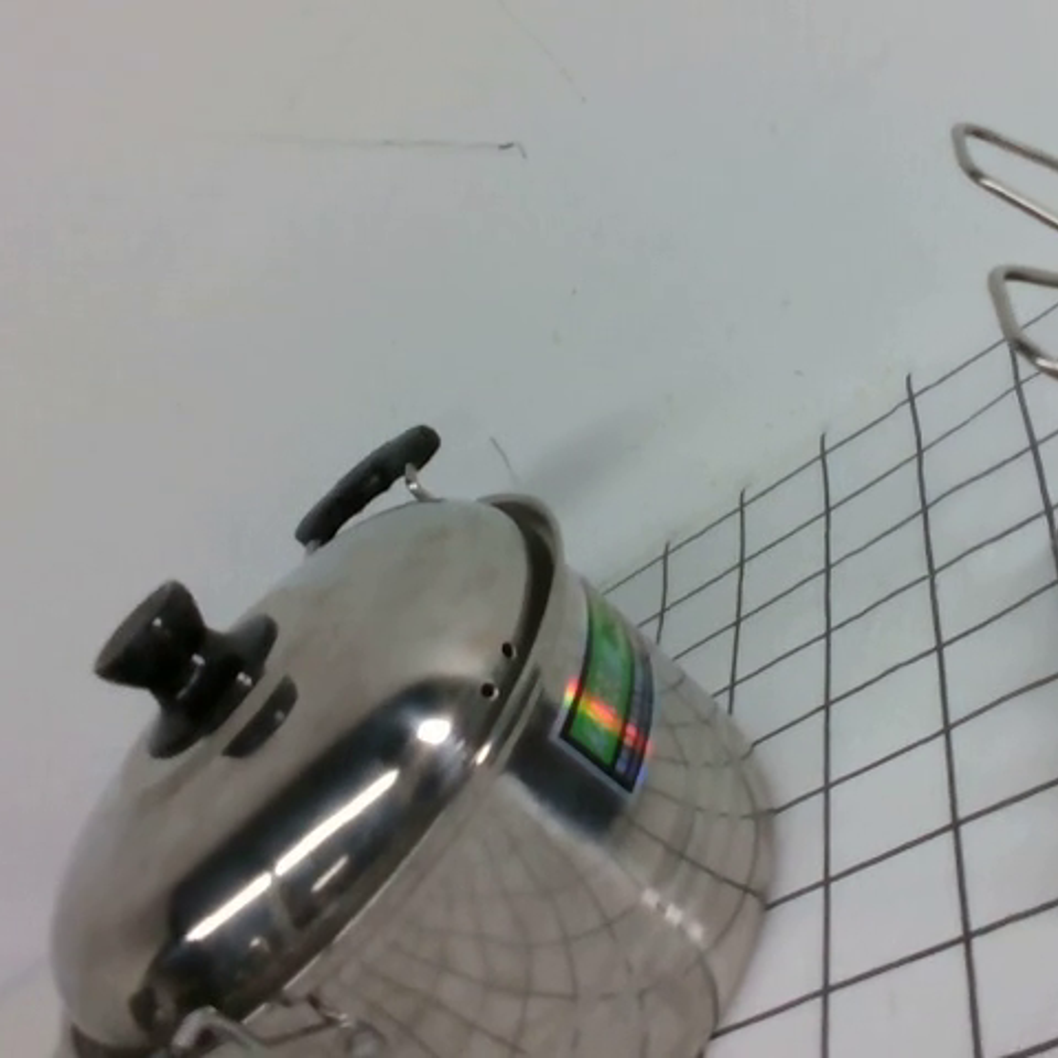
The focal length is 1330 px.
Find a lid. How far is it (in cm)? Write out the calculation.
Pixel: (347, 730)
Edges: (59, 986), (461, 503)
Size in the image = √((461 − 59)² + (986 − 503)²) = 628 px
Real size ≈ 18.9 cm
Depth = focal length × real size ÷ size in the image = 1330 × 18.9 ÷ 628 = 40.0 cm
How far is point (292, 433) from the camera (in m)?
0.635
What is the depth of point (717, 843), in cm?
42.9
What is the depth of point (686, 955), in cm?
41.0
